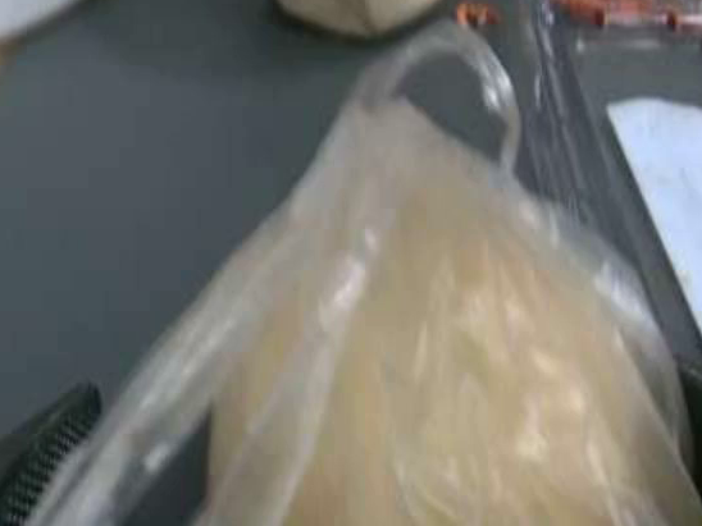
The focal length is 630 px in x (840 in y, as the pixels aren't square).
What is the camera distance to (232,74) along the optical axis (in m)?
0.247

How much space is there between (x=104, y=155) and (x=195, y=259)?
2.14 inches

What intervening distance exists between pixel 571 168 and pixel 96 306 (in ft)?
0.519

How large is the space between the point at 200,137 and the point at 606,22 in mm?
179

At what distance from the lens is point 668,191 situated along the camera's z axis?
215 millimetres

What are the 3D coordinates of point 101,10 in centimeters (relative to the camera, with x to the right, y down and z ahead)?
(-11.0, -8.3, 27.3)

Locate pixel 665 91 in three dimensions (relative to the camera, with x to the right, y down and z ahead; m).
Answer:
(0.121, -0.049, 0.255)

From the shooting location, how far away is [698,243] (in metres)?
0.199

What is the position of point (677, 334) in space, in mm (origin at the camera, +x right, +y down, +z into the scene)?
(86, 15, 171)

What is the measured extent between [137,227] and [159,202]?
1.1 cm

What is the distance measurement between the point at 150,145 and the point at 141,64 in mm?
46

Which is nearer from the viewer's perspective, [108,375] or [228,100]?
[108,375]

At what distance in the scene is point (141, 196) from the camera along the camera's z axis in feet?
0.639

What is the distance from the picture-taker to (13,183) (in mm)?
193

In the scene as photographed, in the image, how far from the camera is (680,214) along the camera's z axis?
20.8 cm

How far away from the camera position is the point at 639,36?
0.908 feet

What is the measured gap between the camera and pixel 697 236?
20.1 centimetres

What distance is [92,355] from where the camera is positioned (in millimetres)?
152
